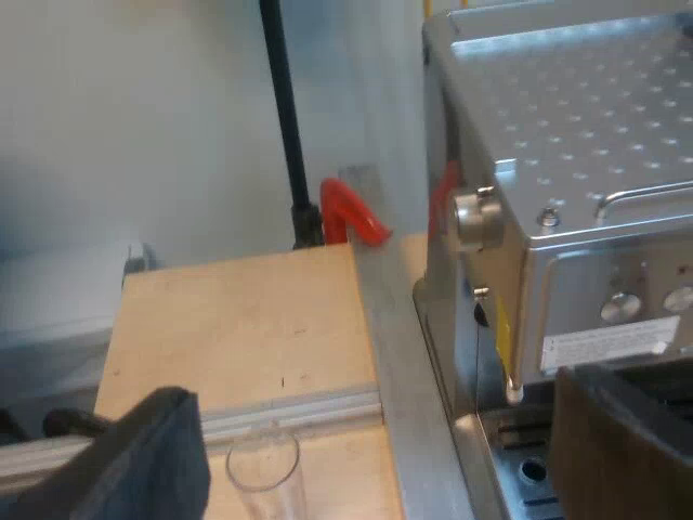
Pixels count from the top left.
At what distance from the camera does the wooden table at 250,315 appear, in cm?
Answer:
Roughly 73.2 centimeters.
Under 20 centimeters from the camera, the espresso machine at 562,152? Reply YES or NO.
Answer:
NO
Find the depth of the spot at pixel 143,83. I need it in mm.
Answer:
1189 millimeters.
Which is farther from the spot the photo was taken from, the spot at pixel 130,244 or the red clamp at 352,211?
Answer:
The spot at pixel 130,244 is more distant.
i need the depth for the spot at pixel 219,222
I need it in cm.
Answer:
That's 140.3 centimeters.
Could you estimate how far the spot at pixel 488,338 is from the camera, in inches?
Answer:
About 19.3 inches.
